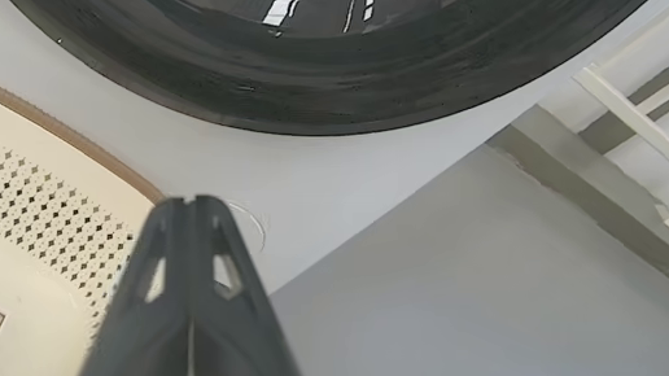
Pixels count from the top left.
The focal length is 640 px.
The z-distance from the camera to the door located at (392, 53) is 40cm.
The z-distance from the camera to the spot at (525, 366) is 102cm.
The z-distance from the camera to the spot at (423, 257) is 100cm.
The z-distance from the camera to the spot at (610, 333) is 131cm.
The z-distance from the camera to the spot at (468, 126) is 50cm.
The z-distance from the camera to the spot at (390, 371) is 79cm.
